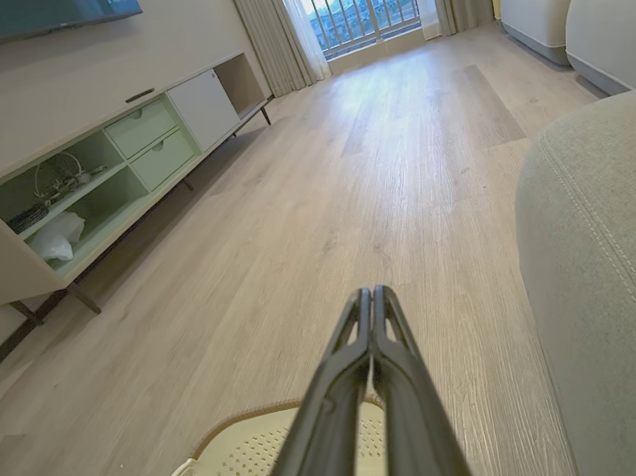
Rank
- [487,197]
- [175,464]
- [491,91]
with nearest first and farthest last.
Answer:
[175,464] < [487,197] < [491,91]

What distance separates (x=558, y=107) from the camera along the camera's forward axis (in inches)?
45.94

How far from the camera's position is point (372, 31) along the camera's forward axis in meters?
3.28

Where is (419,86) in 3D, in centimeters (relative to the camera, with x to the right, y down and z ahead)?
(60.0, -89.7, 206.1)

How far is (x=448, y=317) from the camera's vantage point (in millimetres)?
666

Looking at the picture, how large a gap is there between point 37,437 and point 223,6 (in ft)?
10.65

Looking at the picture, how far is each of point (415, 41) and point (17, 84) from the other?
2.87m

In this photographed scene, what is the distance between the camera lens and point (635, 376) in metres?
0.17

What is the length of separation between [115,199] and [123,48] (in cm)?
95.5

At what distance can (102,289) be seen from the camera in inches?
58.98

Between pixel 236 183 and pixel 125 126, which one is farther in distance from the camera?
pixel 236 183

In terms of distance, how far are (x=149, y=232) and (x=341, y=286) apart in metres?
1.28

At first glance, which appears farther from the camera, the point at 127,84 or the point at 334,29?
the point at 334,29

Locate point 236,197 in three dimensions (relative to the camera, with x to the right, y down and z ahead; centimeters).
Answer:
(-36.4, -18.3, 171.7)

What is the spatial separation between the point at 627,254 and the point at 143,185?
1.67 metres

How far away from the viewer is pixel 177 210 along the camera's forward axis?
75.71 inches

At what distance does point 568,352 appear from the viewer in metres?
0.26

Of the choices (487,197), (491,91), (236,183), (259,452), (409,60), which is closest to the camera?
(259,452)

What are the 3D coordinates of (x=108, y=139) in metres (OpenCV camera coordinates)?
(-0.789, -0.377, 1.478)

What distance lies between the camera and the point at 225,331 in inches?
37.01

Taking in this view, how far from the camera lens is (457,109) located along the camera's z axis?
1513mm

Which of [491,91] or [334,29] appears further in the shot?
[334,29]

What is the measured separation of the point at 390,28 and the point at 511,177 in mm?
2885
